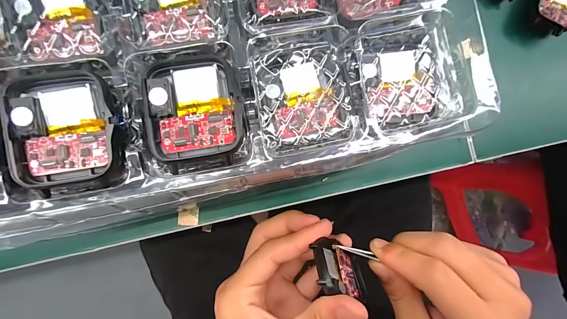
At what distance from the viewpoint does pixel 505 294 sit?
0.17 meters

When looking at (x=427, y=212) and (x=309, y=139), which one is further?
(x=427, y=212)

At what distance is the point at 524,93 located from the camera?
25.1cm

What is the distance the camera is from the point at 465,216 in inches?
34.70

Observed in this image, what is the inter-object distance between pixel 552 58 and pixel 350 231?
1.294 feet

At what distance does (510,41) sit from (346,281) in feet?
0.85

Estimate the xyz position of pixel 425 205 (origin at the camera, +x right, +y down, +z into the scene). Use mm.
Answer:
(273, 89, 537)

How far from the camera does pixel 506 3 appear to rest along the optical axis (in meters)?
0.25

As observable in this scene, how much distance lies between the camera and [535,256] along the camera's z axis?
0.76 m

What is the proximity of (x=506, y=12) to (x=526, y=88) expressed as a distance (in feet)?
0.23

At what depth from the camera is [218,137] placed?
116mm

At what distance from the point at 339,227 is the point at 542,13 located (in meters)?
0.42

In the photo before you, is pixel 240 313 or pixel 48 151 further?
pixel 240 313

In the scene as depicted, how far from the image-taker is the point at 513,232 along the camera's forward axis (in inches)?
41.05

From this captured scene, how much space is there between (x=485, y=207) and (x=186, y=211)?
3.895ft

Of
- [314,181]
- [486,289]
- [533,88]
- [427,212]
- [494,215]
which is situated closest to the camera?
[486,289]

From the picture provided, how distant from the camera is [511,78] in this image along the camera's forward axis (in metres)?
0.25

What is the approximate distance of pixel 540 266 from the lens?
72.5 cm

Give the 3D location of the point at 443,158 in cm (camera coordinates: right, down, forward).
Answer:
(13.5, -0.1, 23.6)

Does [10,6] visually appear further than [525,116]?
No

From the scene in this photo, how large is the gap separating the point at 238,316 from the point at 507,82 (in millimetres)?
297

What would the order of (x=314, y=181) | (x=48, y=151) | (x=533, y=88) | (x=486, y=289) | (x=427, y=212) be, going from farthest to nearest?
(x=427, y=212), (x=533, y=88), (x=314, y=181), (x=486, y=289), (x=48, y=151)

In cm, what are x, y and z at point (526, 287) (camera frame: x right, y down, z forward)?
(99.2, 52.2, 114.4)
